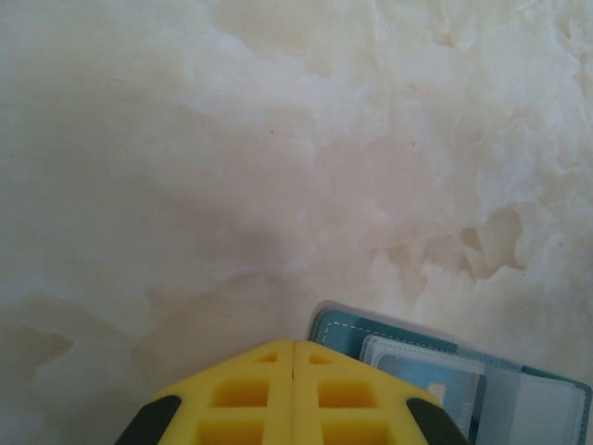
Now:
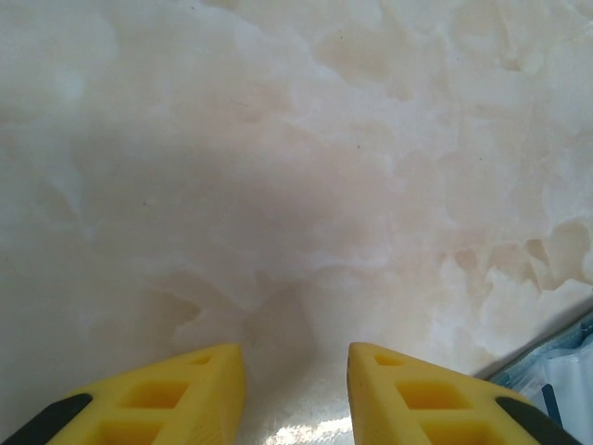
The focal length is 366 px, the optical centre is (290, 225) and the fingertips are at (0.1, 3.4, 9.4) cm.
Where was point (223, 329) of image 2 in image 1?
[105, 362]
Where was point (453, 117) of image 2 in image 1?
[383, 97]
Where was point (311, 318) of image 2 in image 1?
[219, 336]
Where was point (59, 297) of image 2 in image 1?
out of view
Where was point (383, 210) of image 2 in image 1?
[303, 206]
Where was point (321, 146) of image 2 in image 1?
[224, 132]
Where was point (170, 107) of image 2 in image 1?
[13, 83]
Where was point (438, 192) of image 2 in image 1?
[367, 182]
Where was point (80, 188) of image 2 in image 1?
out of view
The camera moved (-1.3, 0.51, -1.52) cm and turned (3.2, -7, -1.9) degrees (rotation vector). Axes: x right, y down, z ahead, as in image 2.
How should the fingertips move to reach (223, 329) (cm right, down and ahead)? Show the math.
In image 1: (105, 362)
Lens distortion: small
Without the rotation = (105, 362) rotated by (-3.2, 7, 1.9) degrees = (150, 372)
Shift in x = 150 - 223 = -73 px
Pixels from centre = 150 - 290 = -140 px
Depth = (focal length · move right - pixels from centre · move ahead) / shift = (366 · (-1.3) - (-140) · (-1.52)) / (-73) = (-475.8 - 212.8) / (-73) = -688.6 / (-73) = 9.4 cm
Right of the camera = (x - centre x) · depth / focal length = (223 - 290) · 9.4 / 366 = -1.7 cm
Down from the camera = (y - centre y) · depth / focal length = (329 - 225) · 9.4 / 366 = 2.7 cm
Offset = (right, down, depth) - fingertips = (-1.7, 2.7, 9.4) - (0.1, 3.4, 9.4) = (-1.8, -0.7, 0.0) cm
Between the fingers? yes
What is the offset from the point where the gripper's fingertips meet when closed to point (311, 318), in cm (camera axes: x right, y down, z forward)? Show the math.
In image 1: (219, 336)
Lens distortion: small
Without the rotation = (219, 336) rotated by (-3.2, 7, 1.9) degrees = (260, 355)
Shift in x = 260 - 311 = -51 px
Pixels from centre = 260 - 290 = -30 px
Depth = (focal length · move right - pixels from centre · move ahead) / shift = (366 · (-1.3) - (-30) · (-1.52)) / (-51) = (-475.8 - 45.6) / (-51) = -521.4 / (-51) = 10.2 cm
Right of the camera = (x - centre x) · depth / focal length = (311 - 290) · 10.2 / 366 = 0.6 cm
Down from the camera = (y - centre y) · depth / focal length = (318 - 225) · 10.2 / 366 = 2.6 cm
Offset = (right, down, depth) - fingertips = (0.6, 2.6, 10.2) - (0.1, 3.4, 9.4) = (0.5, -0.8, 0.8) cm
Between the fingers? maybe
